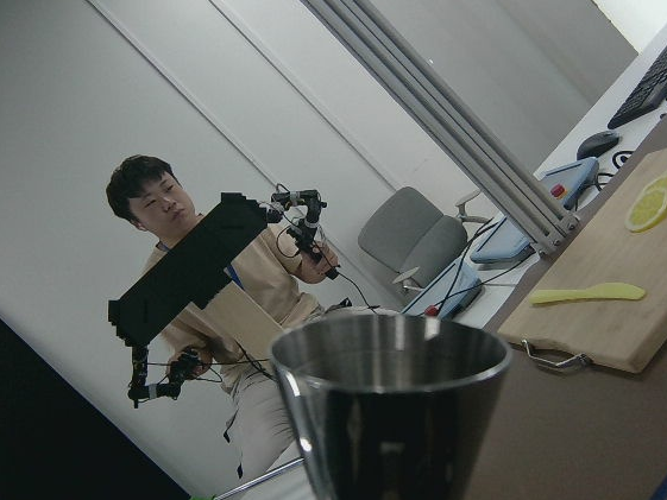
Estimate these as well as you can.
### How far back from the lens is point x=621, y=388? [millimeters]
Approximately 464 mm.

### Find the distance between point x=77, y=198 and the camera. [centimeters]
248 cm, roughly.

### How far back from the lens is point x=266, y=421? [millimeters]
Approximately 1538 mm.

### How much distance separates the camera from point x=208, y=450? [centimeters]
About 249 cm from the camera.

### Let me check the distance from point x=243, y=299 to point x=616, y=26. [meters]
It comes to 2.09 m.

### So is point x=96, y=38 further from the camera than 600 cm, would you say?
No

